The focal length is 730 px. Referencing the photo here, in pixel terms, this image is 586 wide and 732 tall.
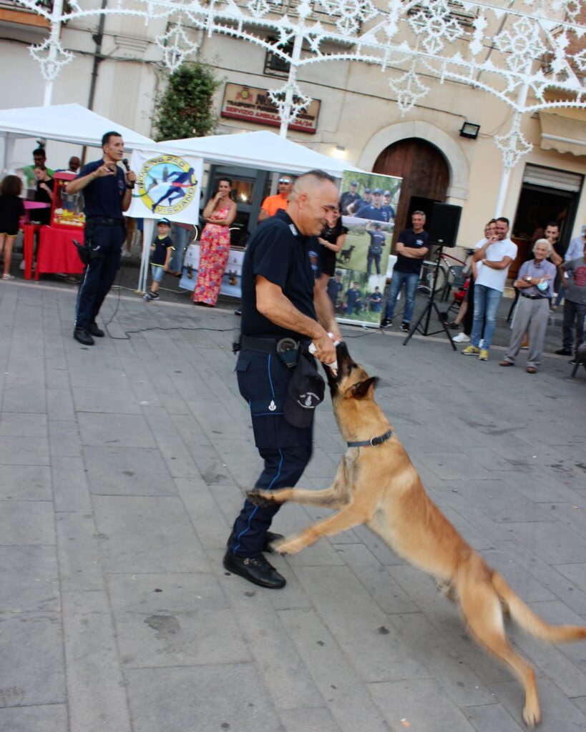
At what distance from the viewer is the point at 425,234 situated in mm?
11266

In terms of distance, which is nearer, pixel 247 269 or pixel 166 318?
pixel 247 269

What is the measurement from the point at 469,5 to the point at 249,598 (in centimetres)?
1316

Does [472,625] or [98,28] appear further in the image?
[98,28]

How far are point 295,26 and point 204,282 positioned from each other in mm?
5216

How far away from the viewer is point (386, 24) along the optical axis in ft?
41.0

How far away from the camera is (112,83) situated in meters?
16.6

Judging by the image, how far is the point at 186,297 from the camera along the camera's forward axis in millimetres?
11516

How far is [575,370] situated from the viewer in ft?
32.4

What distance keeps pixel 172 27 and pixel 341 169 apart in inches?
311

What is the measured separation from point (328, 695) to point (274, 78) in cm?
1608

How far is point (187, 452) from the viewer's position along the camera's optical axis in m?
5.19

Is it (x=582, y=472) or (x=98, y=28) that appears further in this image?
(x=98, y=28)

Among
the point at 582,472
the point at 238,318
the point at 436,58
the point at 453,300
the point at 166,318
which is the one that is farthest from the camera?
the point at 453,300

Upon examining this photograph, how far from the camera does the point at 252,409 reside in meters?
3.54

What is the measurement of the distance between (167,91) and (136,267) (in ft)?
13.5

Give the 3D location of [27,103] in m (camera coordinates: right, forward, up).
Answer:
(-6.03, 16.56, 5.97)

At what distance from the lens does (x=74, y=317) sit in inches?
339

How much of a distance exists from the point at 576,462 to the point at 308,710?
14.4 feet

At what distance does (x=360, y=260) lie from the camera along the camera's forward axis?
36.4 feet

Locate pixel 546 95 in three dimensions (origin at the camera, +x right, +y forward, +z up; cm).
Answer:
(609, 1755, 651)

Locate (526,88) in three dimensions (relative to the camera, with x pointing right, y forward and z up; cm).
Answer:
(451, 1406, 536)

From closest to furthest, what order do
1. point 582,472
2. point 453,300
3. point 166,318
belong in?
point 582,472, point 166,318, point 453,300
